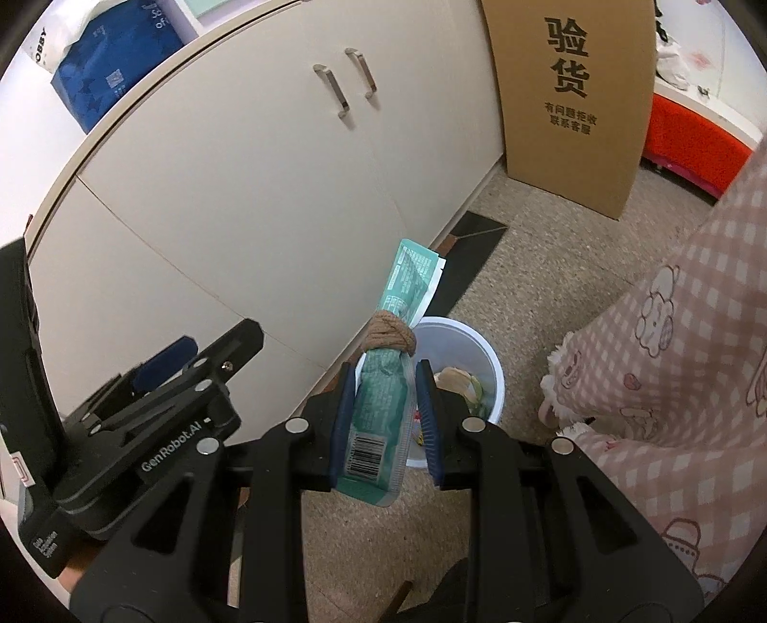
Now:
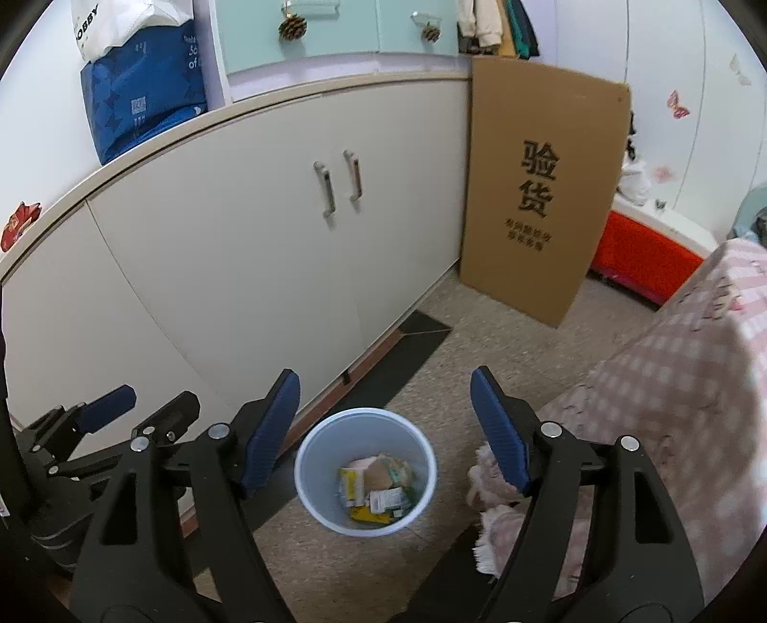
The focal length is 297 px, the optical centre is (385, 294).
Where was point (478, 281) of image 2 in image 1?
[528, 174]
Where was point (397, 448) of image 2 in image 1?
[463, 359]
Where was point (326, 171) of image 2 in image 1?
[329, 72]
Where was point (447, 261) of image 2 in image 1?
[490, 158]
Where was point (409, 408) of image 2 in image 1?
[472, 315]
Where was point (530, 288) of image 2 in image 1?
[584, 177]
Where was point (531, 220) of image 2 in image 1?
[572, 102]
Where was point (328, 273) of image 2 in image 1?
[359, 178]
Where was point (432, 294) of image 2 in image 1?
[482, 193]
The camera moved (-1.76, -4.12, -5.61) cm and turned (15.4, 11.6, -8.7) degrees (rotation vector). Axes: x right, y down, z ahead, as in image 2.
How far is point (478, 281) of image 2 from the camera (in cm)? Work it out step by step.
Match in image 1: (528, 174)
Lens distortion: too large to triangulate
Estimated depth ≈ 106.5 cm
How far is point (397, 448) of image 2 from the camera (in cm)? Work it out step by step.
Match in image 1: (463, 359)
Lens distortion: too large to triangulate
Estimated depth ≈ 57.7 cm
